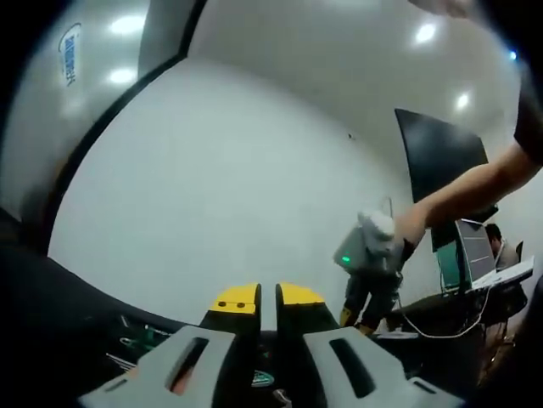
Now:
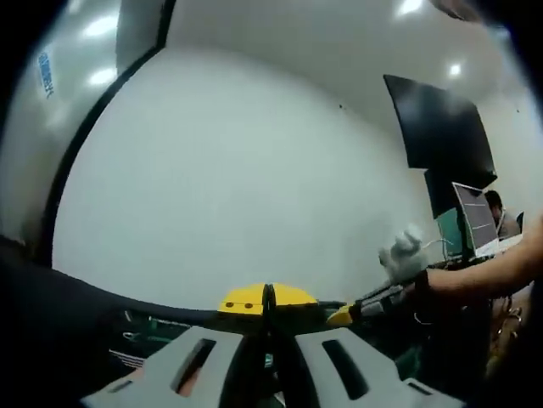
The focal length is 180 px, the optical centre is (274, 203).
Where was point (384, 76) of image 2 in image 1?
[395, 110]
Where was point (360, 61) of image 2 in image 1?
[371, 91]
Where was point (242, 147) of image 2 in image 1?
[251, 169]
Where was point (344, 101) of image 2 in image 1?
[352, 131]
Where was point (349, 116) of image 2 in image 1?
[357, 145]
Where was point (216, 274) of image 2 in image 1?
[215, 291]
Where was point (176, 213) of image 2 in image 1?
[180, 227]
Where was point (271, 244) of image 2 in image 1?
[272, 267]
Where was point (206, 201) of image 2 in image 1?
[211, 218]
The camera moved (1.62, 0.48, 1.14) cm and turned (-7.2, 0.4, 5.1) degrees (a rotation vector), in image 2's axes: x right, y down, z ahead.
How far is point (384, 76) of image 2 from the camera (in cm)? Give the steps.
Same point in image 1: (395, 110)
Lens distortion: too large to triangulate
Estimated depth ≈ 42.7 cm
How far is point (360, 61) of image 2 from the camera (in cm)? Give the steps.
Same point in image 1: (371, 91)
Lens distortion: too large to triangulate
Estimated depth ≈ 103.0 cm
